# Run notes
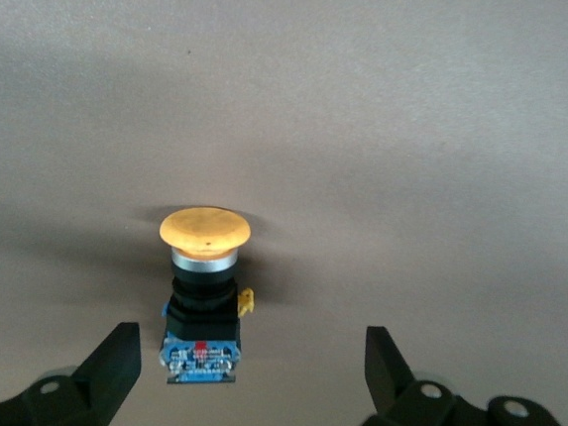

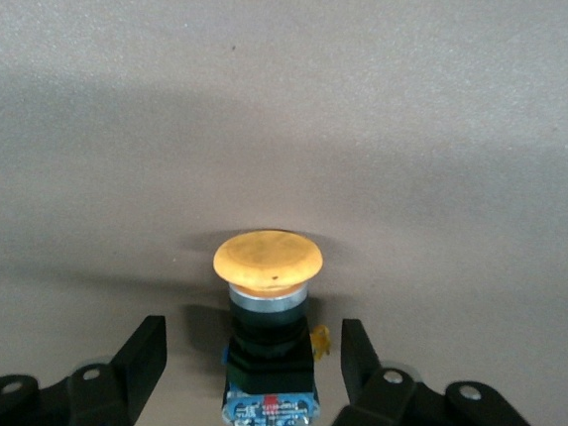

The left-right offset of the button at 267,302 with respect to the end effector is 0.007m to the right.
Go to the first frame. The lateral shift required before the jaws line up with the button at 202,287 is 0.022m to the left.
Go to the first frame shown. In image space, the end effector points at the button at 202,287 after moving up.
